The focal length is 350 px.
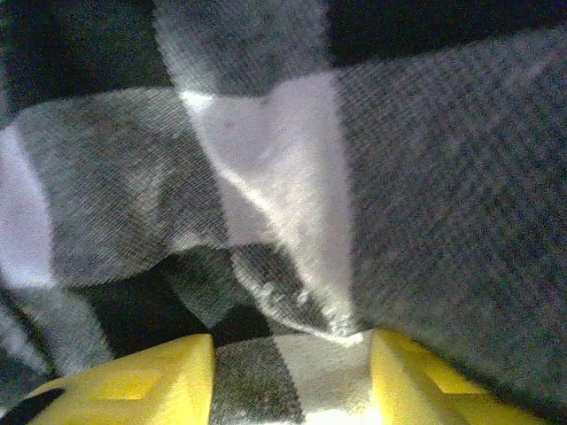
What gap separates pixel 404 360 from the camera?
72mm

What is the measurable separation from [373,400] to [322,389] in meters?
0.014

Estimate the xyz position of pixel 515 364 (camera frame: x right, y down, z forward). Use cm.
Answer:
(4.1, 2.7, 6.0)

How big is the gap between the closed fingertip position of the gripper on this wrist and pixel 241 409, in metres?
0.023

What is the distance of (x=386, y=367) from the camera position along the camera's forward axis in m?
0.080

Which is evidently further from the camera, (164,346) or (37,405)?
(164,346)

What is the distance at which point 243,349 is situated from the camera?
3.84 inches

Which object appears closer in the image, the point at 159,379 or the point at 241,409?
the point at 159,379

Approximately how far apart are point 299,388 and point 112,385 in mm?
49

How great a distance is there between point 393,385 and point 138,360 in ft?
0.184

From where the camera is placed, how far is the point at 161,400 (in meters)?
0.061

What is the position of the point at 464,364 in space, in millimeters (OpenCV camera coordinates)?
(36, 31, 69)

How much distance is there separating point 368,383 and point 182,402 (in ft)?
0.166

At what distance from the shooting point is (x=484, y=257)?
0.063m

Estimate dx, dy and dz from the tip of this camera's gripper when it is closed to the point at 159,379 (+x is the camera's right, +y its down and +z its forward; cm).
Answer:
(-2.7, -0.4, -2.5)

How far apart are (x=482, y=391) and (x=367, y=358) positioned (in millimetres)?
35

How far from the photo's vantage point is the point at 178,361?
7.3 cm

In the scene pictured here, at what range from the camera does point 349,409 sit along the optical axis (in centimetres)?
9.2

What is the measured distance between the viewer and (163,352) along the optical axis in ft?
0.258

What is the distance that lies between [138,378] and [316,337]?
0.045 m

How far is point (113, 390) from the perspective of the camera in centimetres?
6.8

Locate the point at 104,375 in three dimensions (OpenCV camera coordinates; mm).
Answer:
(-37, 33, 69)

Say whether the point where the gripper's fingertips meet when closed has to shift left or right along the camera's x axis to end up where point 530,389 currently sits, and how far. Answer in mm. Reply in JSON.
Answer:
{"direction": "right", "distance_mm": 40}
